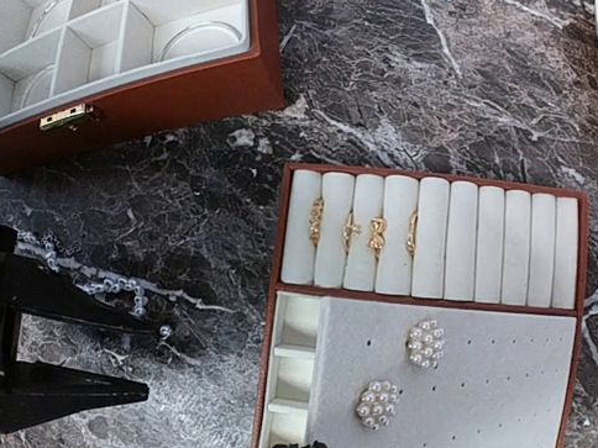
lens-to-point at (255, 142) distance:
24 cm
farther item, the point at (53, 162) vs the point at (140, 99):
The point at (53, 162)
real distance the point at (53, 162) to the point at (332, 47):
21 cm
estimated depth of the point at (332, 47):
24 cm
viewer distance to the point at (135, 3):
24 cm
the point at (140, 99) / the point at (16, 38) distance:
20 cm
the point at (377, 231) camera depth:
20 cm
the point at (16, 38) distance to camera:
28 cm
